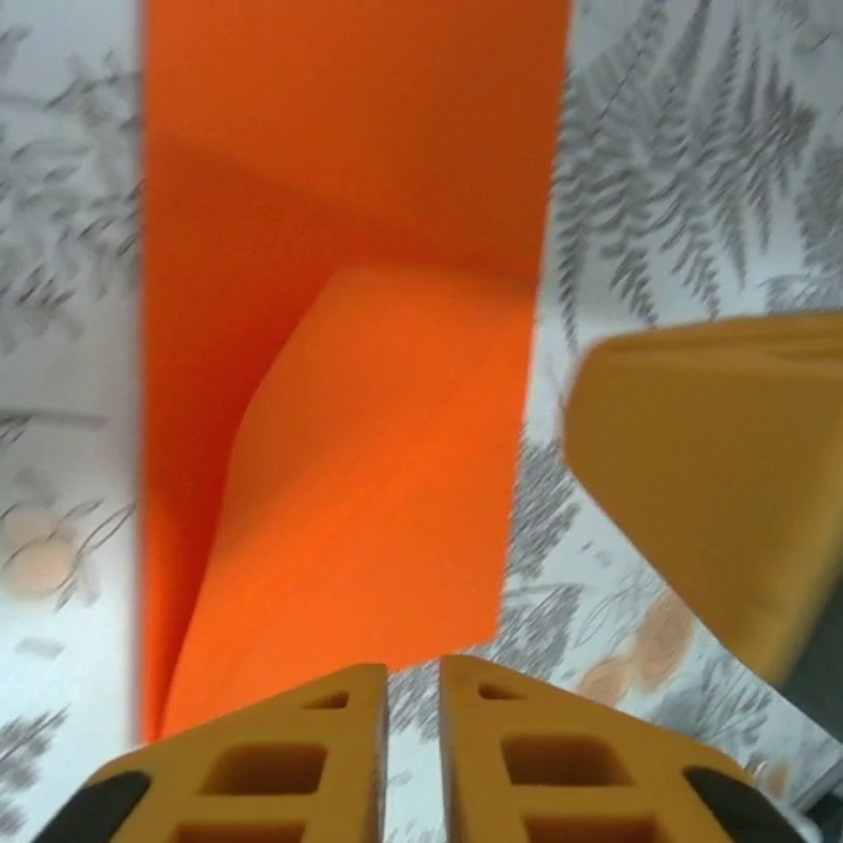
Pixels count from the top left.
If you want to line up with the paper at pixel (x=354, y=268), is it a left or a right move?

left

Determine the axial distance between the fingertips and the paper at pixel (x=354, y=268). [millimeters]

70

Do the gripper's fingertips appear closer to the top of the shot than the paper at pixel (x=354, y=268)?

no

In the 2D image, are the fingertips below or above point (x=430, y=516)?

below

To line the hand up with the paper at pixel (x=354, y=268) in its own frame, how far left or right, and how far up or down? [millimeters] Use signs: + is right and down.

-12, -41

